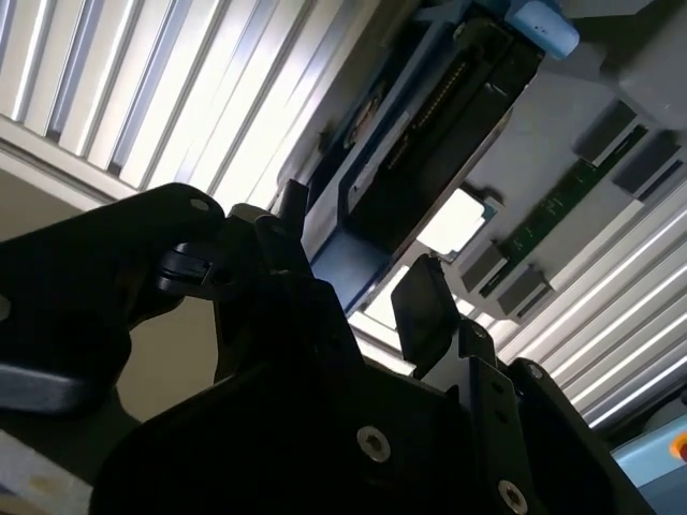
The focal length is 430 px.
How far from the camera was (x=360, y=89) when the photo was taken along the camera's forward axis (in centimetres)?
24.6

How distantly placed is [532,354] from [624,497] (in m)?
0.300

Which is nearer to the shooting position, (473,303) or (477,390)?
(477,390)

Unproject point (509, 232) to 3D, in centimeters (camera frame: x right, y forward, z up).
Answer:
(11.5, 29.1, 1.6)

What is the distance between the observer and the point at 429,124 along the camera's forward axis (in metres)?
0.114

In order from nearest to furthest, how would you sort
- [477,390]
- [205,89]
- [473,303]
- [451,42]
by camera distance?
[477,390] < [451,42] < [205,89] < [473,303]

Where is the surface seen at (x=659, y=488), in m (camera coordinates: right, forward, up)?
(0.291, 0.386, -0.214)

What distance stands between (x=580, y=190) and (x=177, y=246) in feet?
0.812

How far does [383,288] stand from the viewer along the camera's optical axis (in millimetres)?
336

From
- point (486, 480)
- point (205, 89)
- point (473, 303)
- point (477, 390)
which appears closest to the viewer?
point (486, 480)

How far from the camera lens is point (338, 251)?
5.20 inches

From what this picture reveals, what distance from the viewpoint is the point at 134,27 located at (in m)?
0.248

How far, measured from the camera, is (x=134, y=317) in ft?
0.290

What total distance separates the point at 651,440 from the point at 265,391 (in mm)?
405

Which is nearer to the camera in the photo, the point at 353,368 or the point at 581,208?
the point at 353,368

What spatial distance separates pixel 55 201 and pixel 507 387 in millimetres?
335

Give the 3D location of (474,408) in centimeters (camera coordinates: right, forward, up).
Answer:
(2.6, 8.4, -3.0)

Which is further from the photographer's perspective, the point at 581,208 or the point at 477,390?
the point at 581,208

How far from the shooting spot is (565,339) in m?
0.350

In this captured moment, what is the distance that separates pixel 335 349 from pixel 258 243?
0.041 metres

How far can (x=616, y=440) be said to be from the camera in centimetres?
39.1

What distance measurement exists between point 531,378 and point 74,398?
100mm

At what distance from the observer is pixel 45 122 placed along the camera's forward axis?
28.0cm
